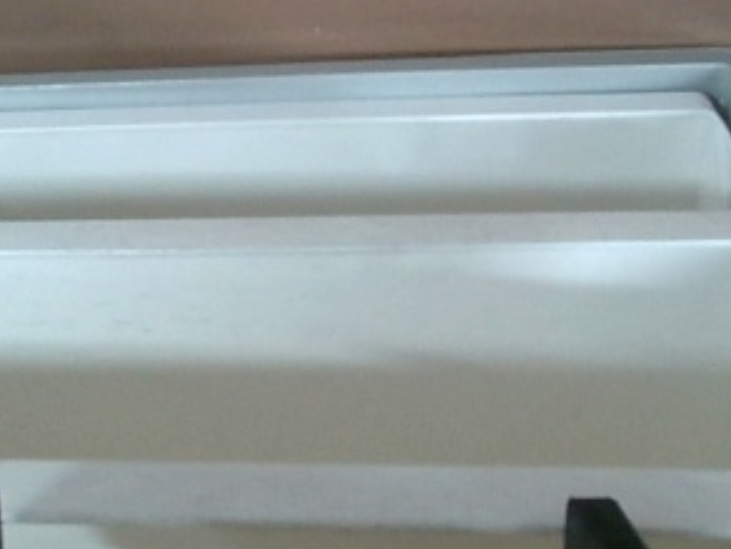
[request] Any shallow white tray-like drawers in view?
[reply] yes
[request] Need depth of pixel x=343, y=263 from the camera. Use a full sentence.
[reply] Pixel x=343, y=263 appears at a camera distance of 21 cm.
